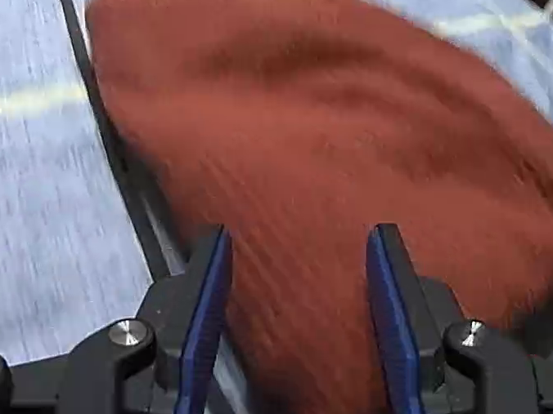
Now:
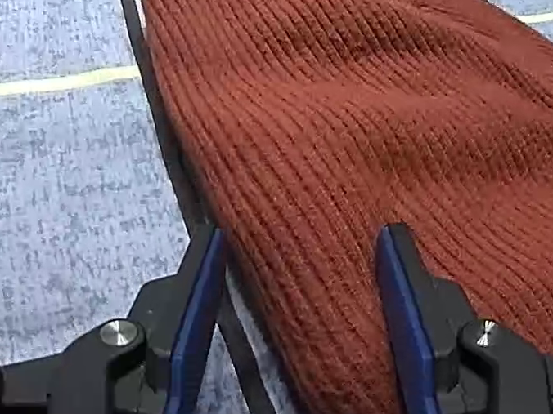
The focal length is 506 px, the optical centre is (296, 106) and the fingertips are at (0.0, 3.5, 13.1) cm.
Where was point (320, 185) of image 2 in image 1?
[265, 192]
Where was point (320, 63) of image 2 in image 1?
[253, 79]
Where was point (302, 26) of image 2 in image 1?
[235, 46]
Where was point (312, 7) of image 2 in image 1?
[243, 28]
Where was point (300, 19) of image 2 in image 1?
[233, 39]
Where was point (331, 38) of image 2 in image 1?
[262, 56]
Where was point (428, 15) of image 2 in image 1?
[353, 31]
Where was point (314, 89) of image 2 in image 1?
[250, 104]
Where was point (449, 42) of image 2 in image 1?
[374, 55]
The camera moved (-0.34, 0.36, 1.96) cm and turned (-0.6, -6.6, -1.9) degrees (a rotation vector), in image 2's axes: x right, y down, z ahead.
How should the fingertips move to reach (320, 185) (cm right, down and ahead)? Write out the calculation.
Same point in image 1: (265, 192)
Lens distortion: too large to triangulate
Depth ≈ 13.8 cm
Right of the camera = (x - centre x) · depth / focal length = (320 - 296) · 13.8 / 506 = 0.7 cm
Down from the camera = (y - centre y) · depth / focal length = (185 - 106) · 13.8 / 506 = 2.2 cm
Offset = (right, down, depth) - fingertips = (0.7, 2.2, 13.8) - (0.0, 3.5, 13.1) = (0.7, -1.3, 0.7) cm
Between the fingers? maybe
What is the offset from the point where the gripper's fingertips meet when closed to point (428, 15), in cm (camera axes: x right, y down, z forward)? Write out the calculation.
Same point in image 1: (353, 31)
Lens distortion: too large to triangulate
Depth ≈ 20.2 cm
Right of the camera ≈ 5.5 cm
Down from the camera ≈ -3.8 cm
Offset = (right, down, depth) - fingertips = (5.5, -3.8, 20.2) - (0.0, 3.5, 13.1) = (5.5, -7.3, 7.1) cm
Between the fingers? no
